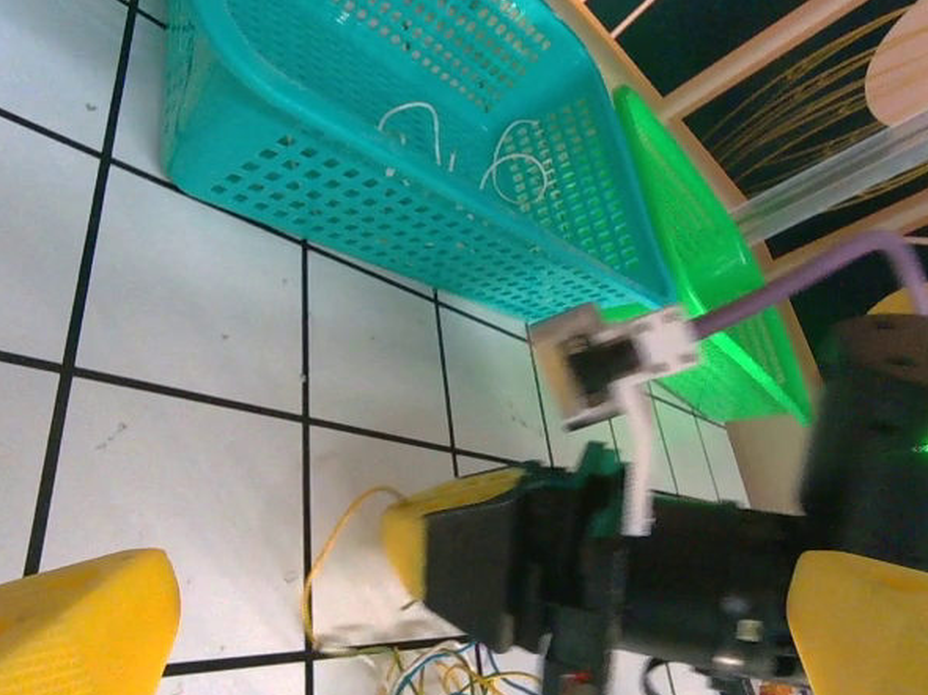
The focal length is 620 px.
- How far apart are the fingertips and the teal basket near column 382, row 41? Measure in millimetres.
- 446 mm
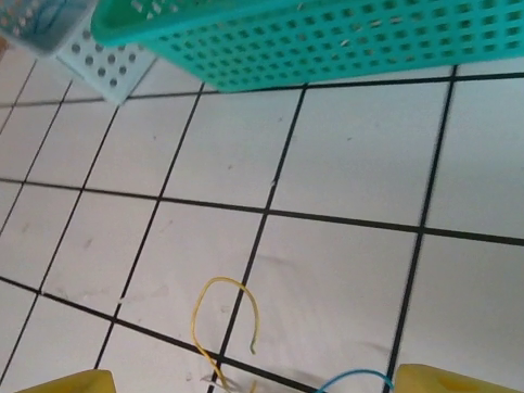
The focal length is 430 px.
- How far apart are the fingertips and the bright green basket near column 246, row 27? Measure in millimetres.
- 214 mm
